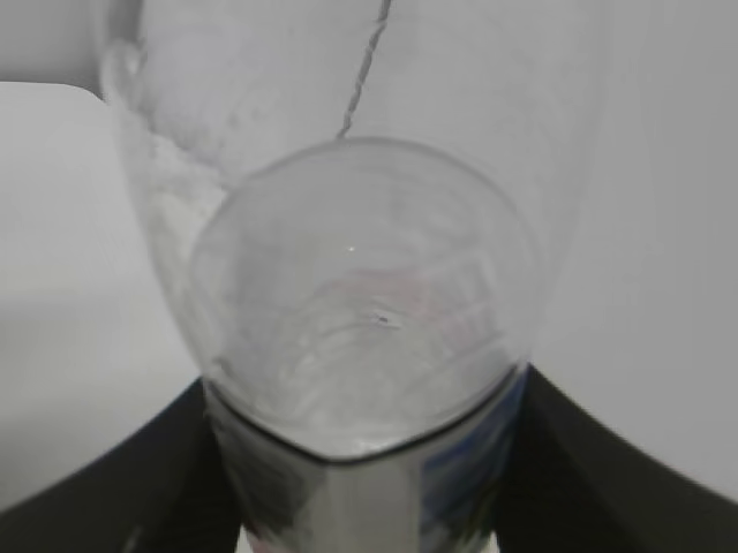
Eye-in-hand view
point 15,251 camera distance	0.405 metres
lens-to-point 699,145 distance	0.324 metres
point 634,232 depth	0.354 metres
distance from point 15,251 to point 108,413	0.169 metres
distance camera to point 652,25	0.331 metres
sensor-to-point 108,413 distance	0.311 metres
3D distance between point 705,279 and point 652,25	0.151 metres
